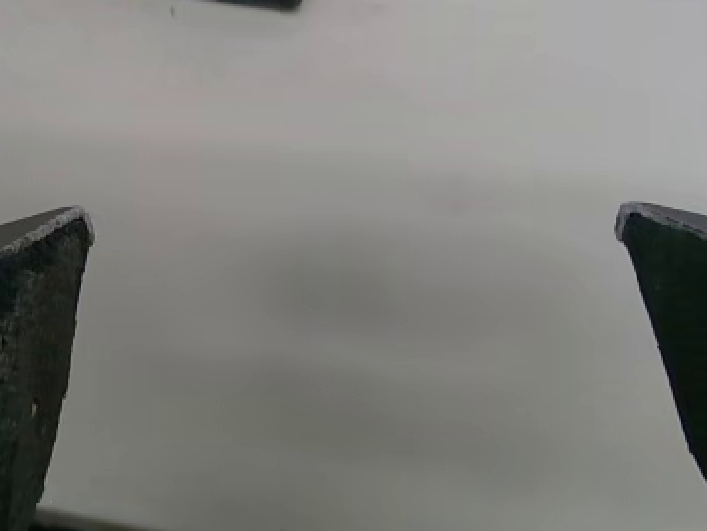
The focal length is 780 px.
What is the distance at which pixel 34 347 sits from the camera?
0.08 meters

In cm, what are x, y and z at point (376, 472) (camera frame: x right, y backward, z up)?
(0.4, -14.5, -3.7)

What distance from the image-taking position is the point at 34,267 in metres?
0.08

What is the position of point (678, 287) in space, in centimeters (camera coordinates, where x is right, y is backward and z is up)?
(3.7, -9.3, -0.2)

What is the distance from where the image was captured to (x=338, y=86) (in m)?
0.21

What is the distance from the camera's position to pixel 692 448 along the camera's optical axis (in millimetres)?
92

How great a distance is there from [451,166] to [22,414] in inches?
5.22

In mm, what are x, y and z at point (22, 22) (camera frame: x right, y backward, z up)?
(-102, -226, 74)

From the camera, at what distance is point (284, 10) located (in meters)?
0.23

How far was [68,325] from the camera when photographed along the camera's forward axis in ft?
0.30

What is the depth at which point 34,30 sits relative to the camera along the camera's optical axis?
0.734ft

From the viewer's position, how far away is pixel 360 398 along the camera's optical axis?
0.15m

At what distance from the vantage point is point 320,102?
205 millimetres
